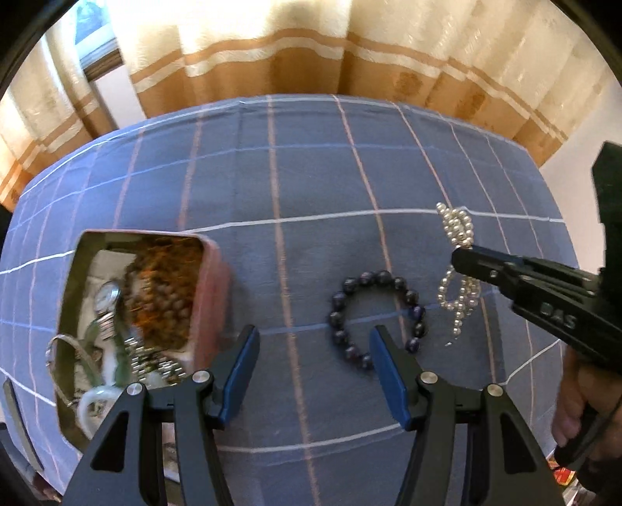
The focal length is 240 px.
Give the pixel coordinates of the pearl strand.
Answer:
(457, 225)

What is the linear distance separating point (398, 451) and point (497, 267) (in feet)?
0.518

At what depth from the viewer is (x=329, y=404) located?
0.155 metres

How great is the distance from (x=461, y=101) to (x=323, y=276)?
36.63 inches

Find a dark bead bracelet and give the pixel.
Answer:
[365,277]

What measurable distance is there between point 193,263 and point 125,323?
85 mm

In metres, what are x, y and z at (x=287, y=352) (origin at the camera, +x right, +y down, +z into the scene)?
(-0.019, 0.061, 0.166)

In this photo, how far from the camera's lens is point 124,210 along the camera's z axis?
191mm

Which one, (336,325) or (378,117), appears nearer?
(336,325)

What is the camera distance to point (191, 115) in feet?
0.766

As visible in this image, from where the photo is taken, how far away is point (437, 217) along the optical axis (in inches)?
8.47

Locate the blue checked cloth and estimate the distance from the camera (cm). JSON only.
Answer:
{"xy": [311, 175], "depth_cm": 21.9}

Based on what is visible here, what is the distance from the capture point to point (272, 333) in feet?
0.556

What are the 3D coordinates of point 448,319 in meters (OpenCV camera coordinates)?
(0.118, 0.045, 0.182)

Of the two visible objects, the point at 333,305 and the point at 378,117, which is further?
the point at 378,117

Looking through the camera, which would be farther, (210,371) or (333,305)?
(333,305)

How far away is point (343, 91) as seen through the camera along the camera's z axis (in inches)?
21.48

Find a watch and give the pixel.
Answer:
[106, 295]

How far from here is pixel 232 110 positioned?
239 millimetres

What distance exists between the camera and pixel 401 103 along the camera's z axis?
27.9cm

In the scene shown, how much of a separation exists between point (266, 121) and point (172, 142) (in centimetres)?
11.7
